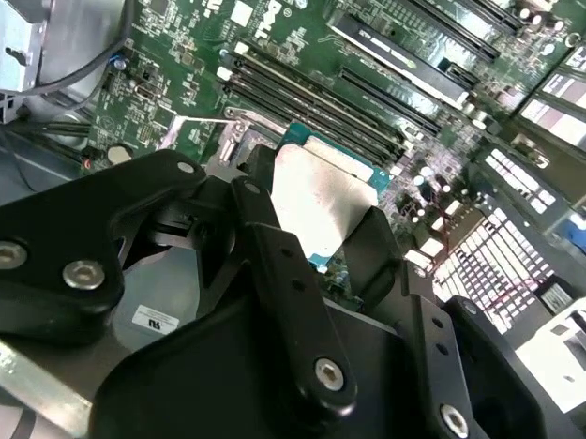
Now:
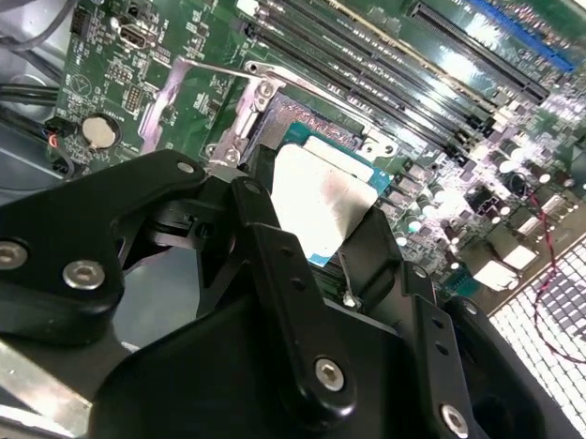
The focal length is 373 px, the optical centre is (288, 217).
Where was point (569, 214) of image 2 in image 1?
[467, 214]
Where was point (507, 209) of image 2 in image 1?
[422, 211]
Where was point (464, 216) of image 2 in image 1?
[394, 216]
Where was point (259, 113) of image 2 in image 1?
[236, 143]
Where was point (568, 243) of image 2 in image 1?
[463, 236]
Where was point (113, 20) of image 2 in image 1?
[131, 81]
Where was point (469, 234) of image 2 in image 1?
[399, 230]
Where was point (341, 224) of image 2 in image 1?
moved
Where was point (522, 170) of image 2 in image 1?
[432, 182]
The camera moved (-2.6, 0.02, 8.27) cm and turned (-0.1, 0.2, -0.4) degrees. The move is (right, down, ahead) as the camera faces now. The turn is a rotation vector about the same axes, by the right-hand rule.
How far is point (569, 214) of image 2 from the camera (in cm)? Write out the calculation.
Match in image 1: (467, 214)
Lens distortion: small
Corrected for the turn = (467, 214) rotated by (0.1, -0.2, 0.4) degrees = (465, 215)
Disparity in x = 465 - 569 = -104 px
Pixels from centre = 465 - 288 = 177 px
Depth = (focal length * move right - pixels from centre * move ahead) / disparity = (373 * (-2.6) - 177 * 8.27) / (-104) = (-969.8 - 1463.79) / (-104) = -2433.59 / (-104) = 23.4 cm
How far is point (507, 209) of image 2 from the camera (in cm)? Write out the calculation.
Match in image 1: (422, 211)
Lens distortion: small
Corrected for the turn = (422, 211) rotated by (0.1, -0.2, 0.4) degrees = (421, 211)
Disparity in x = 421 - 507 = -86 px
Pixels from centre = 421 - 288 = 133 px
Depth = (focal length * move right - pixels from centre * move ahead) / disparity = (373 * (-2.6) - 133 * 8.27) / (-86) = (-969.8 - 1099.91) / (-86) = -2069.71 / (-86) = 24.1 cm
